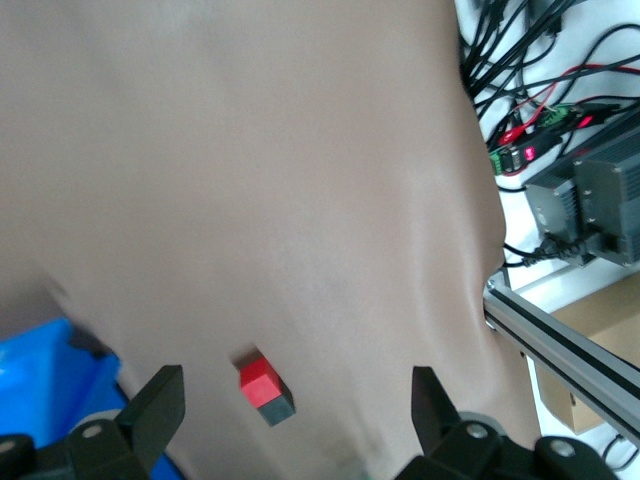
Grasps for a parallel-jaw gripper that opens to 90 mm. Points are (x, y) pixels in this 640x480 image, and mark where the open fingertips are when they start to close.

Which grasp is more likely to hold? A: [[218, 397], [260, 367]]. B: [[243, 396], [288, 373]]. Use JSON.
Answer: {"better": "B", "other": "finger_hits_object"}

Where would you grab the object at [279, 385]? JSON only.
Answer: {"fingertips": [[234, 395], [295, 370]]}

